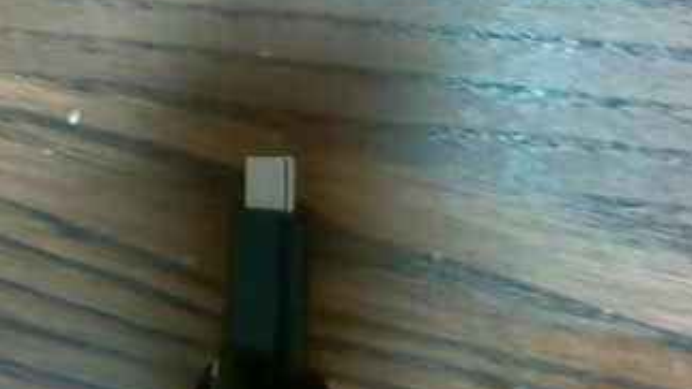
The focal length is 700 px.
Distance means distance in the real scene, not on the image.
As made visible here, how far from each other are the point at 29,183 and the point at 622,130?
84 millimetres

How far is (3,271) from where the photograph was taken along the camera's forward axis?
0.099 m

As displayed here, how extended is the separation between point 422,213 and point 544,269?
1.8 cm

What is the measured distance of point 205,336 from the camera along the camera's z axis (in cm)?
10.0

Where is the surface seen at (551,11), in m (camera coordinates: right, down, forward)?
(0.028, -0.025, 0.097)

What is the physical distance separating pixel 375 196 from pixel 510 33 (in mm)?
29

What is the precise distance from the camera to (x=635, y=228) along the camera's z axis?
100mm

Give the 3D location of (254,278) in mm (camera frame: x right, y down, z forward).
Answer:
(-12, 11, 93)

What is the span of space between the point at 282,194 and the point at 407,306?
23 mm

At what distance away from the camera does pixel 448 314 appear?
100 millimetres

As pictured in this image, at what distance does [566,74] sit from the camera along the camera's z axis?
98 millimetres

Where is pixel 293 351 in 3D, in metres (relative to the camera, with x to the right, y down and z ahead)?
(-0.007, 0.020, 0.092)

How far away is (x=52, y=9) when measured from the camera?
9.6 centimetres

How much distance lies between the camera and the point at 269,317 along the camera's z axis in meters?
0.092

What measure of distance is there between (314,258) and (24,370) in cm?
4.6

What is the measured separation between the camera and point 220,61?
0.318ft

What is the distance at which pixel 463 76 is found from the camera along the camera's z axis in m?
0.098
